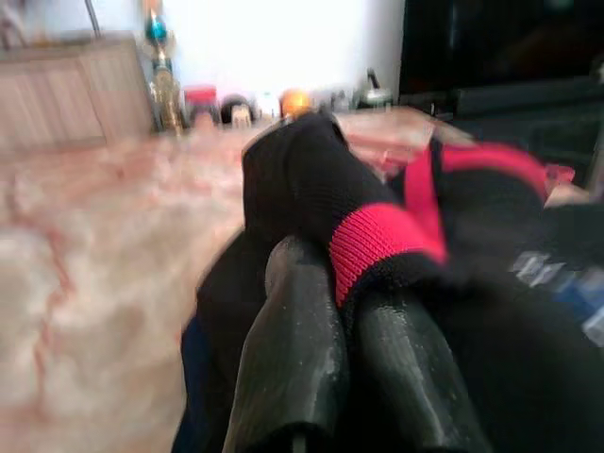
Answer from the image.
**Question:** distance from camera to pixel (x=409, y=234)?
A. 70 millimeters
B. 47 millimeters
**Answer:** A

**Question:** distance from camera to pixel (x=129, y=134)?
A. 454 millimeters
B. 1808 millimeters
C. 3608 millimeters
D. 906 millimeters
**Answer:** D

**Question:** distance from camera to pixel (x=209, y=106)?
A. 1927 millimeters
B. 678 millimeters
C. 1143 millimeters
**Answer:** C

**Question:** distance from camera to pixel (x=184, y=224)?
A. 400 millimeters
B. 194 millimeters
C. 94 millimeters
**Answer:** A

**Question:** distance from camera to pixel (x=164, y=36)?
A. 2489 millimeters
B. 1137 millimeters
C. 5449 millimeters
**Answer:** B

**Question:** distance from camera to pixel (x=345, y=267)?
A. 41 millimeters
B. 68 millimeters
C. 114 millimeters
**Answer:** B

